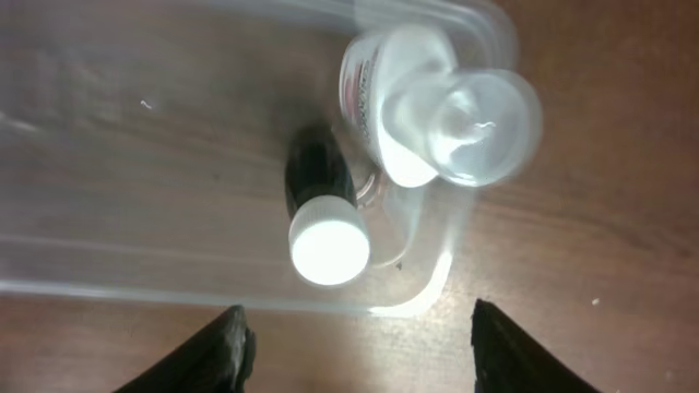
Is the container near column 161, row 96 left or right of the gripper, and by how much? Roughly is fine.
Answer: left: 11 cm
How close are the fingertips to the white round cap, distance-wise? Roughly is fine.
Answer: 4 cm
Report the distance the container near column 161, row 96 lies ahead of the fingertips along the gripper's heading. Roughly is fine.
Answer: 15 cm
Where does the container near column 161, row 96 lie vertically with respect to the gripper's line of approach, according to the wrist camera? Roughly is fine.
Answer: up: 4 cm
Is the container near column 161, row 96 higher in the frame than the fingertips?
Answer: yes
